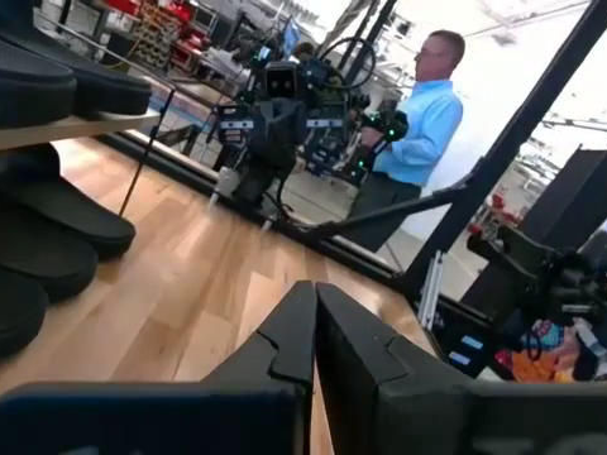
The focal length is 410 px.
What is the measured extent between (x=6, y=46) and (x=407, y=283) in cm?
72.2

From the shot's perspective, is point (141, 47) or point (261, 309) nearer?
point (261, 309)

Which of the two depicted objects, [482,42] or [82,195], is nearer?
[82,195]

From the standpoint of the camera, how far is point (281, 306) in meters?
0.088

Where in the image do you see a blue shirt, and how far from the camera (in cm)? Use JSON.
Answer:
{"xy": [421, 114], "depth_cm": 198.2}

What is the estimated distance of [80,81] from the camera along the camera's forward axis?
262 mm

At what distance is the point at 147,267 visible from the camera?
0.437 m

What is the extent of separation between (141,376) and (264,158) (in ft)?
1.597

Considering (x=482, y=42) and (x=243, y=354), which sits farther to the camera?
(x=482, y=42)

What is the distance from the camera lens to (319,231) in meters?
0.789

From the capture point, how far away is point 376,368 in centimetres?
6.3

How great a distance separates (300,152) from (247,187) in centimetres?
17.0

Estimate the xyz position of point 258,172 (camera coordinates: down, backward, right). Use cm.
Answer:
(-10.0, -74.2, -8.2)

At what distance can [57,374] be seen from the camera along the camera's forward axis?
266 mm

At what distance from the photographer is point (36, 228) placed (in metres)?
0.354

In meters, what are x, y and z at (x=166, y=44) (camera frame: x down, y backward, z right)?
(-2.206, -4.860, -1.660)

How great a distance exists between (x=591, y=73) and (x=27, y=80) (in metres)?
5.209

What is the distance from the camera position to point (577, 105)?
14.454ft
